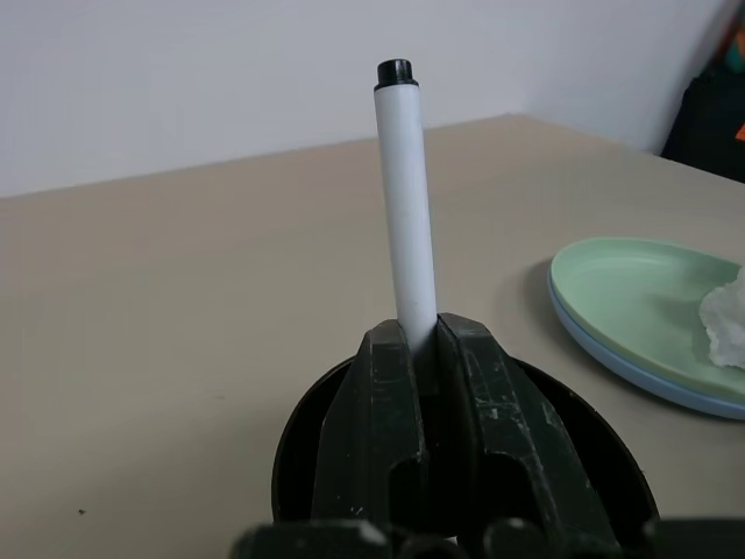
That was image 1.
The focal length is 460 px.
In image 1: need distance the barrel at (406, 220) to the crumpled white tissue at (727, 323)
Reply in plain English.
The distance from the barrel at (406, 220) to the crumpled white tissue at (727, 323) is 0.322 m.

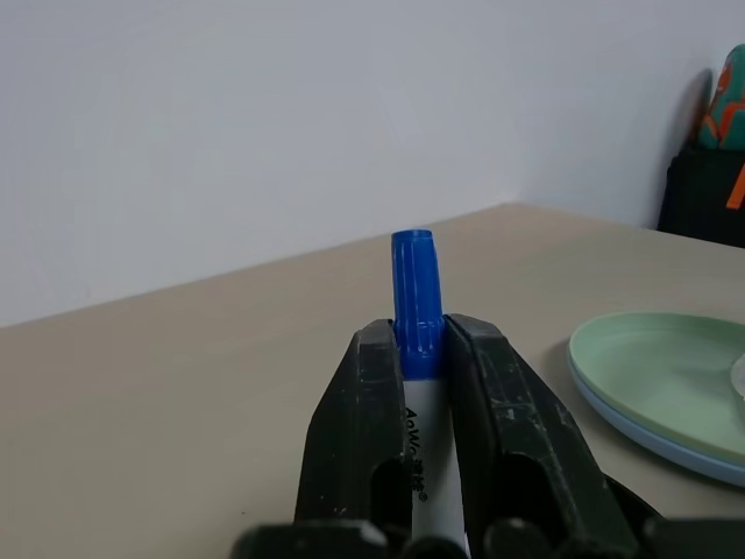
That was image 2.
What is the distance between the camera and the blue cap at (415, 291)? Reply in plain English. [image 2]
Measured from the camera, the blue cap at (415, 291) is 0.097 m away.

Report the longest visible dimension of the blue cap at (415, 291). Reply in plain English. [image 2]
The estimated length of the blue cap at (415, 291) is 0.032 m.

